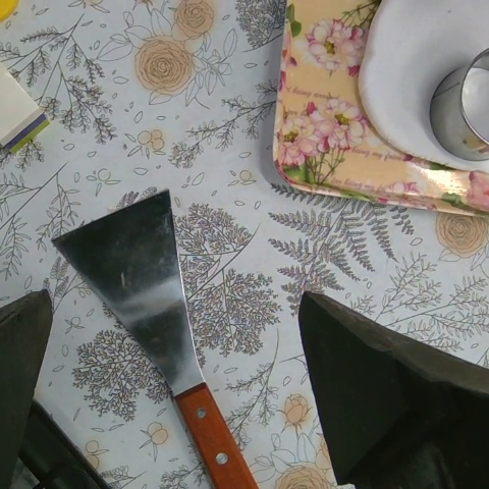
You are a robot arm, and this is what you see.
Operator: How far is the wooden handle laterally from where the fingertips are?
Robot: 28 mm right
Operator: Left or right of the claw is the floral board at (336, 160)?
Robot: right
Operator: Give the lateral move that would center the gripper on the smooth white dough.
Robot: 171 mm right
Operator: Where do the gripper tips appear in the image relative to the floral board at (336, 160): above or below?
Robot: below
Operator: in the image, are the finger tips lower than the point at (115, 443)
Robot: no
